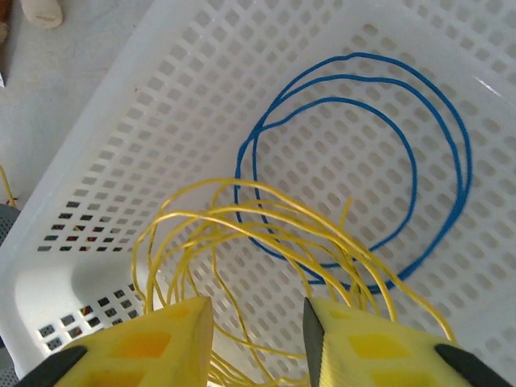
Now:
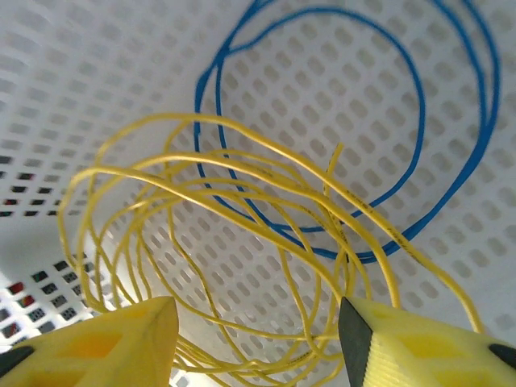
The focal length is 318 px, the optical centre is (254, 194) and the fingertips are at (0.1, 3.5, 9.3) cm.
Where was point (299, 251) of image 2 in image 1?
[320, 283]
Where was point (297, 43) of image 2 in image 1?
[317, 120]
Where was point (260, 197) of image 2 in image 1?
[287, 238]
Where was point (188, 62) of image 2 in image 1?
[232, 133]
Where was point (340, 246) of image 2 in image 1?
[353, 279]
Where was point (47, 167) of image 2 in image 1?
[120, 212]
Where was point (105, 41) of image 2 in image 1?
[177, 123]
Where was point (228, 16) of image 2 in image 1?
[263, 101]
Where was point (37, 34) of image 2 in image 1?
[135, 121]
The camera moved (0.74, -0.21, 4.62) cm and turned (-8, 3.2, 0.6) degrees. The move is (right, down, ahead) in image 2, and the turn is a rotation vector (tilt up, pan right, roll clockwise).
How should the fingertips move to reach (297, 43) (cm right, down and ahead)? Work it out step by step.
Match in image 1: (317, 120)
Lens distortion: small
Corrected for the turn = (317, 120) rotated by (8, -3.2, -0.6) degrees = (300, 72)
Parallax in y = 72 - 43 = 29 px
Pixels from centre = 72 - 194 = -122 px
Depth = (focal length × move down - pixels from centre × move ahead) / parallax = (318 × (-0.21) - (-122) × 4.62) / 29 = (-66.78 - (-563.64)) / 29 = 496.86 / 29 = 17.1 cm
Right of the camera = (x - centre x) × depth / focal length = (297 - 254) × 17.1 / 318 = 2.3 cm
Down from the camera = (y - centre y) × depth / focal length = (43 - 194) × 17.1 / 318 = -8.1 cm
From the fingertips = (right, down, depth) - fingertips = (2.3, -8.1, 17.1) - (0.1, 3.5, 9.3) = (2.2, -11.6, 7.8) cm
If I closed now, would that point be between the fingertips? no
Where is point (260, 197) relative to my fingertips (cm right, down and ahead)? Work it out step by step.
Match in image 1: (287, 238)
Lens distortion: small
Corrected for the turn = (287, 238) rotated by (8, -3.2, -0.6) degrees = (269, 193)
Parallax in x = 269 - 260 = 9 px, too small to triangulate
Estimated depth ≈ 17.0 cm
Right of the camera = (x - centre x) × depth / focal length = (260 - 254) × 17.0 / 318 = 0.3 cm
Down from the camera = (y - centre y) × depth / focal length = (197 - 194) × 17.0 / 318 = 0.2 cm
From the fingertips = (right, down, depth) - fingertips = (0.3, 0.2, 17.0) - (0.1, 3.5, 9.3) = (0.2, -3.3, 7.7) cm
If I closed now, would that point be between the fingertips? no
